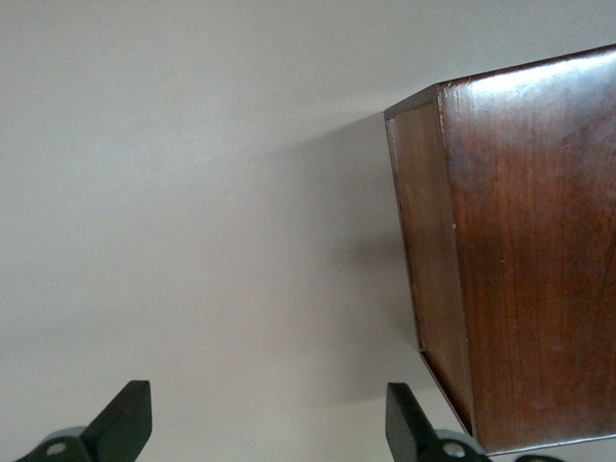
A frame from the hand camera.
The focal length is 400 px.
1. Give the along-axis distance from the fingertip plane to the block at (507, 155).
16.4 centimetres
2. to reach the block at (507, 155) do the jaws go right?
yep
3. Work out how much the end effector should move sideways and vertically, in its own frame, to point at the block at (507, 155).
18.0 centimetres to the right / 12.6 centimetres up
